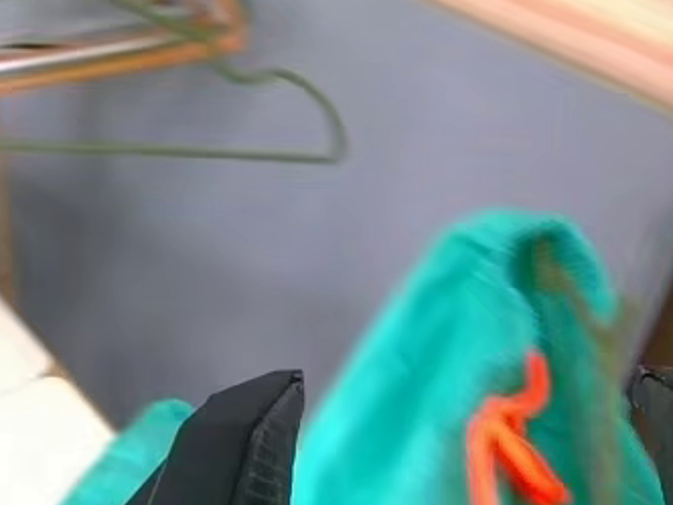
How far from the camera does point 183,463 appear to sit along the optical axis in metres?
0.076

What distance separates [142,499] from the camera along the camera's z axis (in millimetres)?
75

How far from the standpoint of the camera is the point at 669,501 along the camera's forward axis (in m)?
0.096

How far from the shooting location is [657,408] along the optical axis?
0.330 feet

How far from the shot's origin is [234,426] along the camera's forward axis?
0.081m
